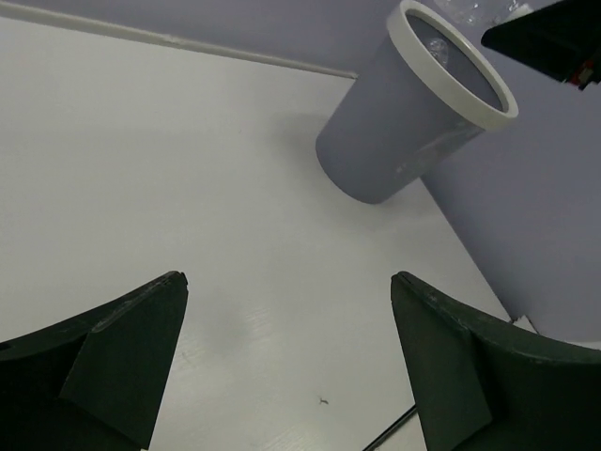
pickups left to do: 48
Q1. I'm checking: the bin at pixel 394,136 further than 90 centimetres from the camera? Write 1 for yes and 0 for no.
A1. 0

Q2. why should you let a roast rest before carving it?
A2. resting helps the meat hold on to its juices so it stays moist when you slice it.

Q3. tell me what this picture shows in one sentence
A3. a grey bin with a pale rim sits on a light floor near the wall, with two dark gripper fingers in the foreground.

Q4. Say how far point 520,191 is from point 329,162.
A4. 43 centimetres

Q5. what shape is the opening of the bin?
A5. round

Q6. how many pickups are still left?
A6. 48 pickups

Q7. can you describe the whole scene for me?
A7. the view looks down at a mostly empty, light-coloured floor that meets greyish walls. a grey bin stands near the corner, with some clear plastic by its top. dark gripper fingers poke in from the lower left and right, and a thin dark rod or cable shows near the bottom.

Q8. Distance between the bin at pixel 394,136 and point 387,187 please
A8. 12 centimetres

